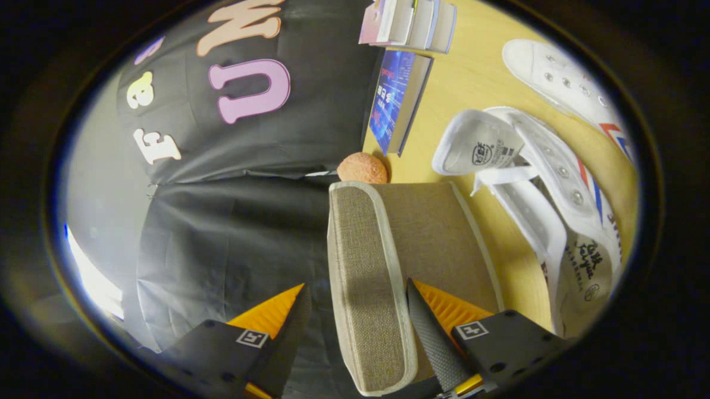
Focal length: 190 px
Estimate how far from the lens the spot at pixel <258, 266> is. In mm, please. Leave out the unit. 614
between the spot at pixel <458, 230> and the spot at pixel <380, 291> which is further from camera spot at pixel <458, 230>
What's the extra depth of the spot at pixel <426, 141> beyond the spot at pixel <506, 220> in mm? Leave out the unit. 147
How far is the spot at pixel <312, 232> from where the picture was taken in mm? Leave out the unit. 720
Estimate the true distance between the spot at pixel <380, 291> and the spot at pixel <458, 230>. In mm, please. Leave out the unit. 122
